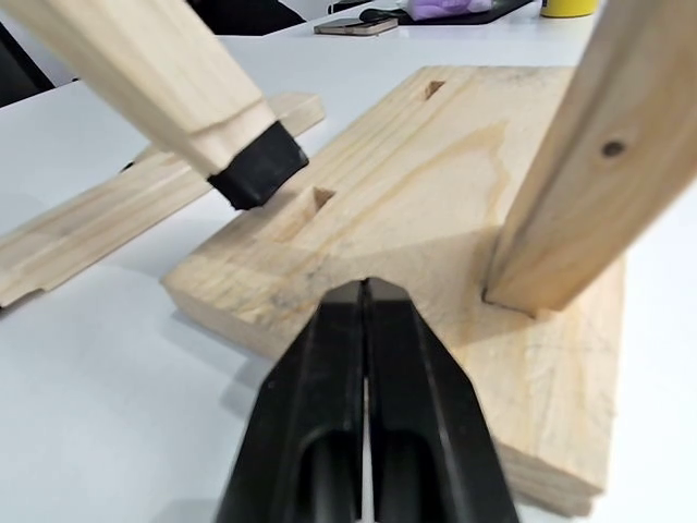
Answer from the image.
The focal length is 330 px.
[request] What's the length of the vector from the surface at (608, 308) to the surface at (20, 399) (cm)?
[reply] roughly 21.2 centimetres
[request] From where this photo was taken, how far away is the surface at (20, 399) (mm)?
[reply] The surface at (20, 399) sits about 130 millimetres away.
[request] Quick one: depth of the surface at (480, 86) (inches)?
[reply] Depth: 8.6 inches.
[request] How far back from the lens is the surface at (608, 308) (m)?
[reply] Looks like 0.094 metres.
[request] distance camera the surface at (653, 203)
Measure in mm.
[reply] It's about 66 millimetres away.
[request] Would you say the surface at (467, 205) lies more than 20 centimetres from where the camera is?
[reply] no
